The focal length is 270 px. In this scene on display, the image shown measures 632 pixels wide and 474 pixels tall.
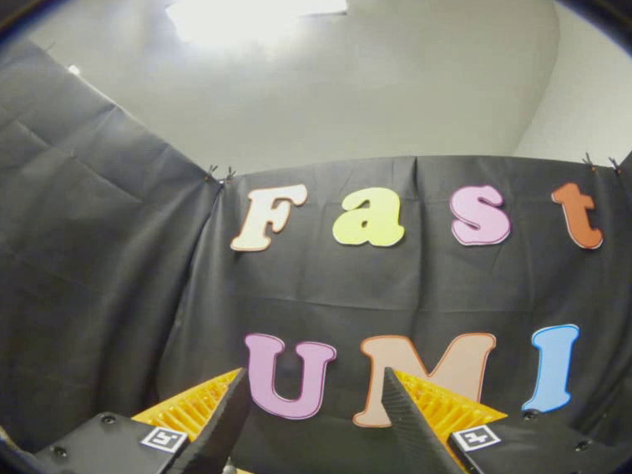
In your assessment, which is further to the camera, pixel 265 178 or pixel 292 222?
pixel 265 178

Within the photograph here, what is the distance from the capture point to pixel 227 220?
1.083 meters

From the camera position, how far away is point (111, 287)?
0.660 meters

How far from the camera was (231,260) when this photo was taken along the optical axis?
3.124 feet

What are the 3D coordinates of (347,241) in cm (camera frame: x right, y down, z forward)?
(9.7, 1.5, 83.6)

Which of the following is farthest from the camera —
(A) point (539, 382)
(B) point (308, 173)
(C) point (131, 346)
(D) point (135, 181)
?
(B) point (308, 173)

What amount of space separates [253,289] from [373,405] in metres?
0.543

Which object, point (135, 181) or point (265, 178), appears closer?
point (135, 181)

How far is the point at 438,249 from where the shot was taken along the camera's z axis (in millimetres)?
731

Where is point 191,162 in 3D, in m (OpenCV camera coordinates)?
(-0.562, -0.400, 1.114)

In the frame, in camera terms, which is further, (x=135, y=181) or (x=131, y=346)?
(x=135, y=181)

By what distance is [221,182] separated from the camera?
4.185ft

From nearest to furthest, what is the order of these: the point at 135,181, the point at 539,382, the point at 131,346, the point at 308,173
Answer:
1. the point at 539,382
2. the point at 131,346
3. the point at 135,181
4. the point at 308,173

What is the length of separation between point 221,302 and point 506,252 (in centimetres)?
91.6

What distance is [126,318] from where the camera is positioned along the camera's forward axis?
0.691 metres

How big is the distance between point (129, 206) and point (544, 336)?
1.362 meters

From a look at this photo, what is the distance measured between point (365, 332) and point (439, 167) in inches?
27.89

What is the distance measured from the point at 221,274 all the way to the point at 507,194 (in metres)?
1.044

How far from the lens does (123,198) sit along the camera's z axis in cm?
76.8

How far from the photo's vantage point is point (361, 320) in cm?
68.7

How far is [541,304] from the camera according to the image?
0.537m

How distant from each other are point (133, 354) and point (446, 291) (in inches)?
39.09

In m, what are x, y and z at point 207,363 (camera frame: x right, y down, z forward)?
(-0.359, 0.460, 0.748)
